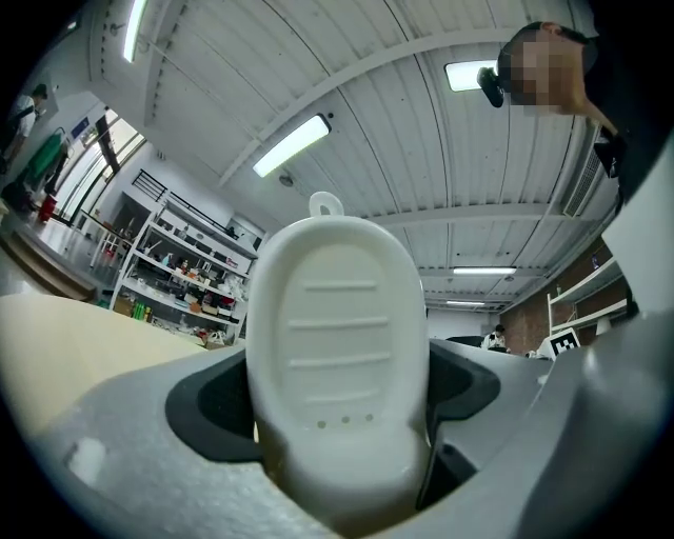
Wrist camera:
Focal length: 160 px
Measured from the camera, the point at (462, 259) is nine feet away.
The vector from the point at (429, 134) to the point at (277, 155) has a length of five feet.
The depth of the point at (429, 134) is four feet.
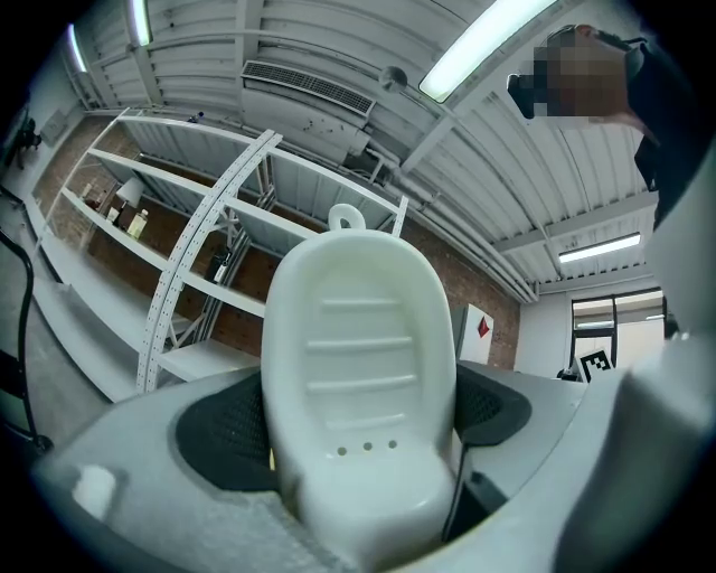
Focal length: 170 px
Measured from the camera, the point at (285, 179) is three feet away.
The vector from the point at (384, 180) to the point at (502, 228) has a length of six feet.
The depth of the point at (490, 359) is seven feet.
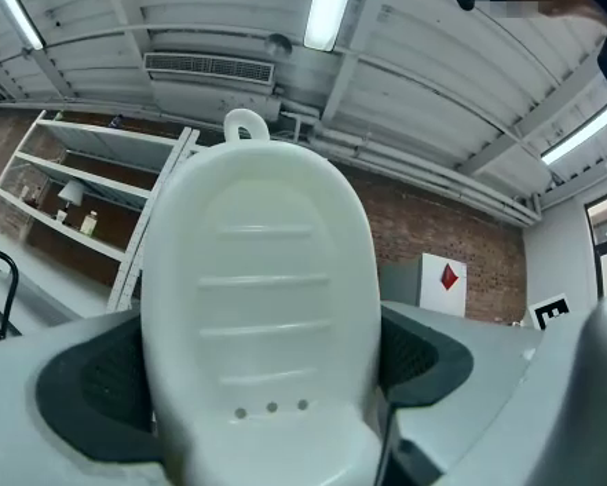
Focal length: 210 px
Measured from the camera, the point at (442, 225) is eight feet away.
The vector from the point at (439, 142) to the point at (403, 182) has a length of two feet.
The depth of the point at (431, 80) is four feet.
